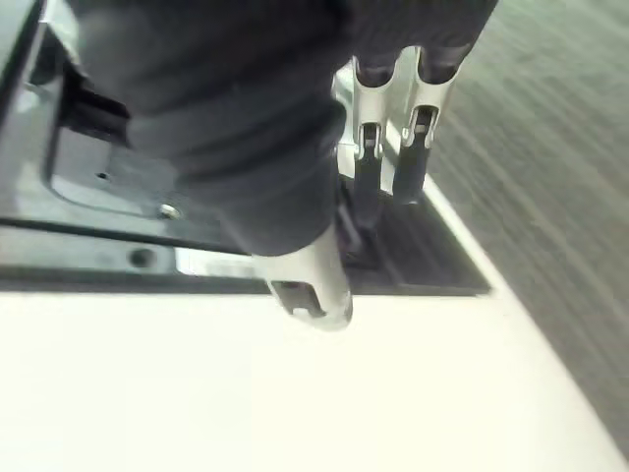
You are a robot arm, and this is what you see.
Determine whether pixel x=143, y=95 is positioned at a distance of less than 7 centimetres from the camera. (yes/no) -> yes
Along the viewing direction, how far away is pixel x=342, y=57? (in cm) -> 6.0 centimetres from the camera.
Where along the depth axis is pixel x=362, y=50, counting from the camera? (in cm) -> The camera is 6.6 centimetres from pixel x=362, y=50.
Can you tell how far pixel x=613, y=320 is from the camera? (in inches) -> The camera is 15.1 inches from pixel x=613, y=320.
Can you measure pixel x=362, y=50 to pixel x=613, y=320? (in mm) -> Estimated: 523 millimetres.
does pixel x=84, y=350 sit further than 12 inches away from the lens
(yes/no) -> no
